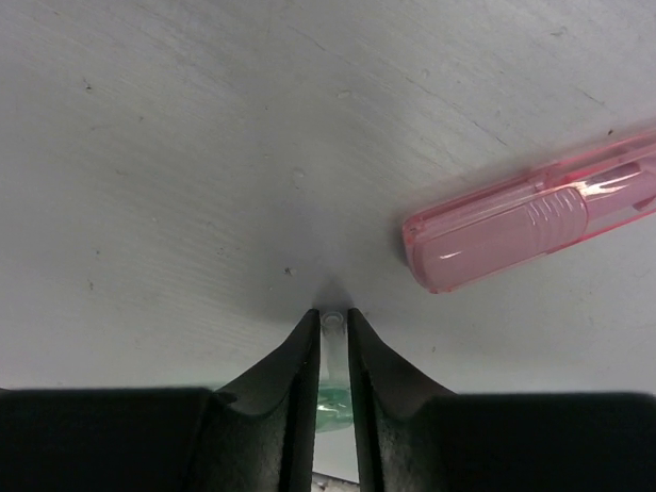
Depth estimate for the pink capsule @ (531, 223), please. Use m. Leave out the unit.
0.11
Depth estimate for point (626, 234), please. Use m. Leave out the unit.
0.13
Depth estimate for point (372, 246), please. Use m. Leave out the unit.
0.13
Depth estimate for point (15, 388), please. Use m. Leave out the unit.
0.17
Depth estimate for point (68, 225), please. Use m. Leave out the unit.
0.13
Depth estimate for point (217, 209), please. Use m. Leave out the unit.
0.12
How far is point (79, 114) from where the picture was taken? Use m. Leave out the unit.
0.11
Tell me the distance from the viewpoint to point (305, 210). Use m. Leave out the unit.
0.12
